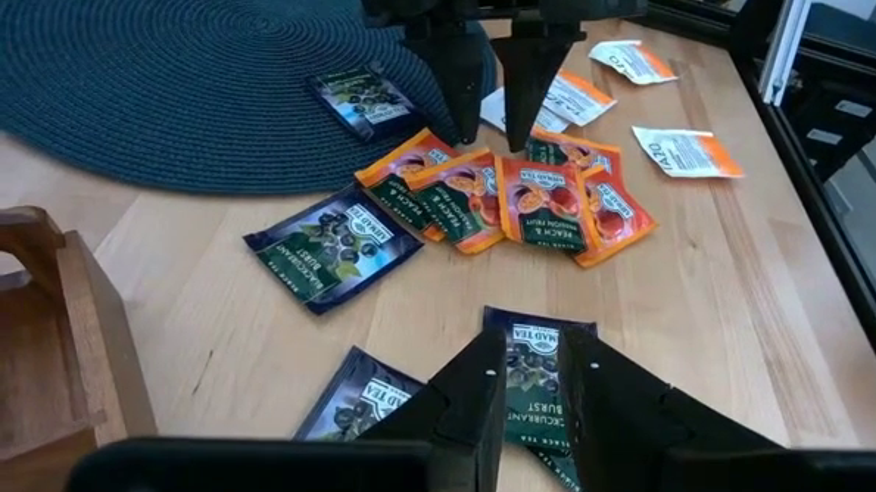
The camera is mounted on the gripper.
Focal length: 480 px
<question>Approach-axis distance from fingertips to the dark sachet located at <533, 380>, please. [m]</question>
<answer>~0.108 metres</answer>
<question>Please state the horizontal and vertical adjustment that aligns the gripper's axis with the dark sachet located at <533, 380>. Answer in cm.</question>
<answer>Right 1.8 centimetres / down 8.0 centimetres</answer>
